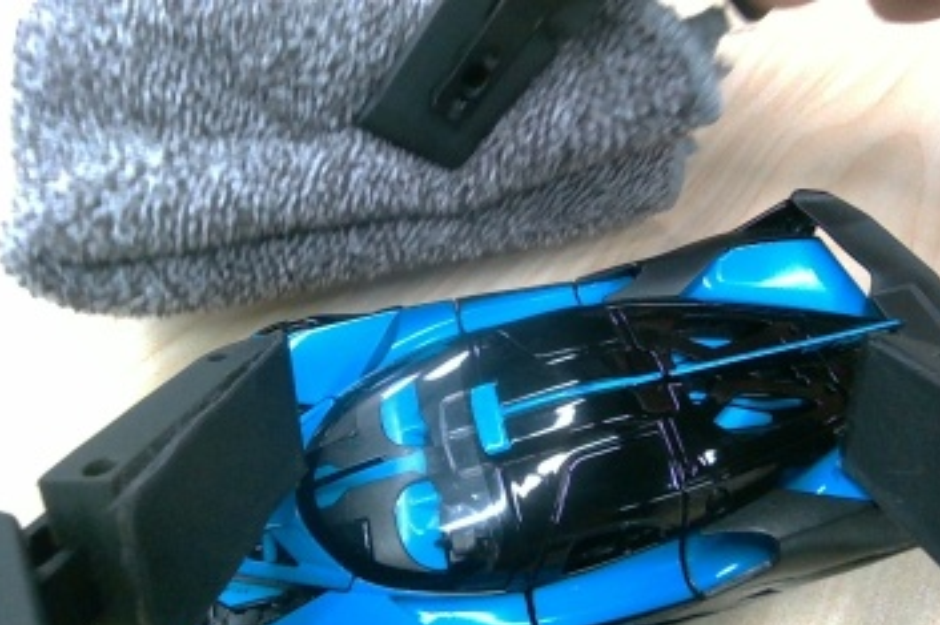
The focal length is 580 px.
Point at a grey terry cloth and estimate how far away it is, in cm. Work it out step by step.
Position in the image: (214, 198)
Endpoints: (17, 156), (685, 156)
Span in pixels = 685 − 17 = 668 px
Actual span ≈ 13.7 cm
Distance from the camera = focal length × actual span ÷ span in pixels = 580 × 13.7 ÷ 668 = 11.9 cm
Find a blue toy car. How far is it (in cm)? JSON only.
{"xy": [573, 480], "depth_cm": 8.7}
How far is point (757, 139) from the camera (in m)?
0.18
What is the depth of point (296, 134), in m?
0.12
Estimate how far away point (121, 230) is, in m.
0.11
